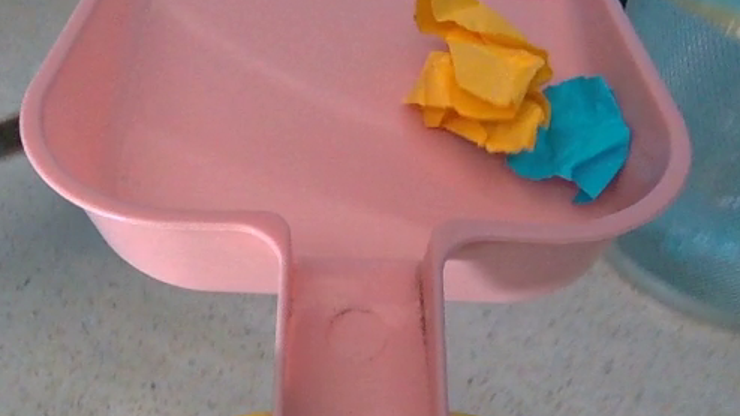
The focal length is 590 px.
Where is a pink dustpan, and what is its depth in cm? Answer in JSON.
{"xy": [348, 104], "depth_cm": 16.1}
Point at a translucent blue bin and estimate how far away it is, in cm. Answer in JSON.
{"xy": [737, 89], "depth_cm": 28.6}
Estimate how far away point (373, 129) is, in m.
0.16
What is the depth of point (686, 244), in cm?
37.1
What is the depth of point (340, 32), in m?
0.17
